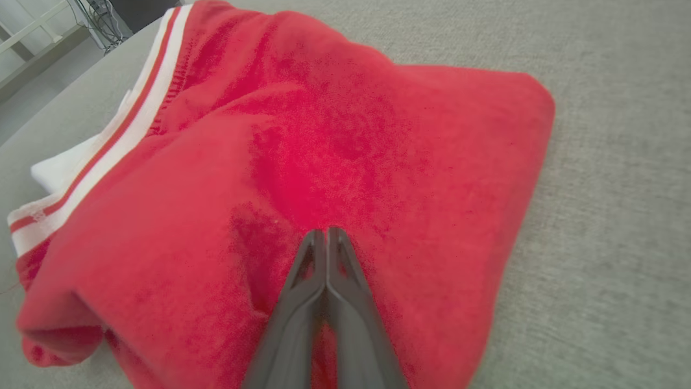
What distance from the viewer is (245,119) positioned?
13.0 cm

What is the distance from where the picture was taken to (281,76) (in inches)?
5.78

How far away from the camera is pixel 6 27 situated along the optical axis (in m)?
1.64

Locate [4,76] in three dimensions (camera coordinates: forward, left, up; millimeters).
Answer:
(1705, 2047, 718)

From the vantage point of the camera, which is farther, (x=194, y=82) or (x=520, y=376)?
(x=194, y=82)

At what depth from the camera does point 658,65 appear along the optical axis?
138mm

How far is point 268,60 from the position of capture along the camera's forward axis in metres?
0.15

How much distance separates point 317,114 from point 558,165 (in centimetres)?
9.1

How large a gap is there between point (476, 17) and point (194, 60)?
0.17 m

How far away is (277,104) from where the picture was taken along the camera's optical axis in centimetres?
13.7

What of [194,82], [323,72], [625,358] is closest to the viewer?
[625,358]

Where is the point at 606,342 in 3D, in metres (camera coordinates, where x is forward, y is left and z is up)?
(0.086, -0.069, -0.039)

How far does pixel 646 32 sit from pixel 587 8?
0.116 ft

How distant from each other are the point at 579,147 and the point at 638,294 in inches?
2.18

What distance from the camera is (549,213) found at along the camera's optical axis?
11.0 centimetres

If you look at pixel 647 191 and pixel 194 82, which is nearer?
pixel 647 191

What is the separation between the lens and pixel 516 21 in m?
0.19

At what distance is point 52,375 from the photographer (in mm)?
124

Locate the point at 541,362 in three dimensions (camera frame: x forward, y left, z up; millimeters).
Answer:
(88, -53, -45)

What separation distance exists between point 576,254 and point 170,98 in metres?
0.18

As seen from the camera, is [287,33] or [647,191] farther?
[287,33]

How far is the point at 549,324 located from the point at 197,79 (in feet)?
0.59

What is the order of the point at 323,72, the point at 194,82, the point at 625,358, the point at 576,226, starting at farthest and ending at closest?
the point at 194,82
the point at 323,72
the point at 576,226
the point at 625,358
